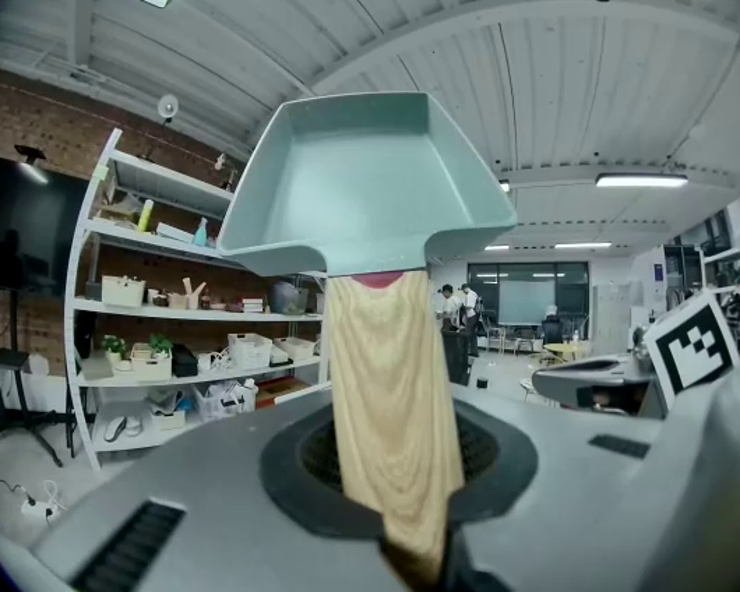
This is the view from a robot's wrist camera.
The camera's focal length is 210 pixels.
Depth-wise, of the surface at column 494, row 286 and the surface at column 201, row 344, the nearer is the surface at column 201, row 344.
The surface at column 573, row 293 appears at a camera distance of 430 cm.
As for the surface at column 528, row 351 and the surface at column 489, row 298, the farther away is the surface at column 489, row 298.
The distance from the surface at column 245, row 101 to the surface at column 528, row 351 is 729 cm.
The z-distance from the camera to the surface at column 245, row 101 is 139 cm.
